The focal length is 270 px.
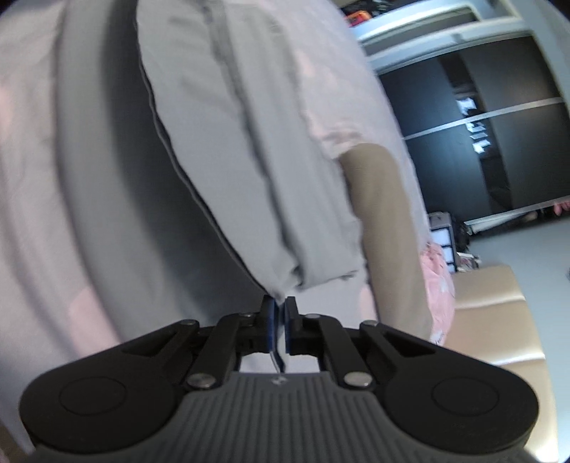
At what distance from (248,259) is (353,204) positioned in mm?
345

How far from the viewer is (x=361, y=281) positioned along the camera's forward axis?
1.424 feet

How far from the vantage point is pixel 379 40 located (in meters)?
2.82

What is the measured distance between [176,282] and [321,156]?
1.018 ft

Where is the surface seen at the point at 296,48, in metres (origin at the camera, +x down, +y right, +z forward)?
(-0.385, 0.027, 0.436)

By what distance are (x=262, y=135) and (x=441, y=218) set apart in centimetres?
193.8

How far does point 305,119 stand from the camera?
0.39 metres

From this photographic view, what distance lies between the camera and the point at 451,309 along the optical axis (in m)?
1.04

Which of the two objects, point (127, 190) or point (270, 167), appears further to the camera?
point (270, 167)

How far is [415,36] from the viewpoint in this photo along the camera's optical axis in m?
2.61

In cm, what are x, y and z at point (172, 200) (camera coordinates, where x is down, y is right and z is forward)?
(-2.9, -8.2, 18.6)

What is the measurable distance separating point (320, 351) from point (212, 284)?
0.13m

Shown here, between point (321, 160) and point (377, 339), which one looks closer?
point (377, 339)

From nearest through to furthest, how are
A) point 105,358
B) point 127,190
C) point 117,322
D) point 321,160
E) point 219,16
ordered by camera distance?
point 105,358
point 117,322
point 127,190
point 219,16
point 321,160

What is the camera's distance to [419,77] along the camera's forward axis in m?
1.89

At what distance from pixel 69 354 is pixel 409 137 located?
8.509ft

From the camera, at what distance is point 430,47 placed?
1.66m

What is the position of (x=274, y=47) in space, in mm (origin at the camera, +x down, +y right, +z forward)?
(-303, -14, 341)

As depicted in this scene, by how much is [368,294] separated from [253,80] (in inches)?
15.24

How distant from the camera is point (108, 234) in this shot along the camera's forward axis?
143mm

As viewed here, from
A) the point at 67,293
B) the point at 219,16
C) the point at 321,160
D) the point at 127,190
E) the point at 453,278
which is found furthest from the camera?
the point at 453,278

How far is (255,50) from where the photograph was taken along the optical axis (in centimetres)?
29.3

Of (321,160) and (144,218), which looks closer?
(144,218)
